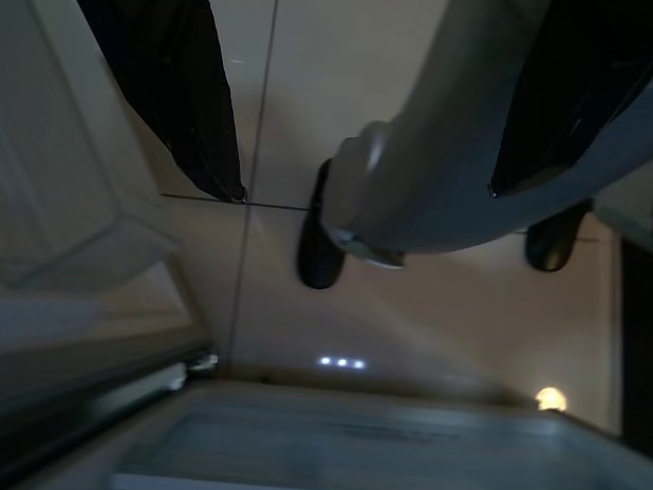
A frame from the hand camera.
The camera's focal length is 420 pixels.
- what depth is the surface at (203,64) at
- About 8.1 centimetres from the camera.
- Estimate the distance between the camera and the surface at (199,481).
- About 29.2 centimetres from the camera.
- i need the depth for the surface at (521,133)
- Close to 9.4 centimetres.
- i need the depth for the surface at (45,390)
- 22.5 centimetres from the camera.
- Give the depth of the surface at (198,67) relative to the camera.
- 7.9 centimetres, roughly.
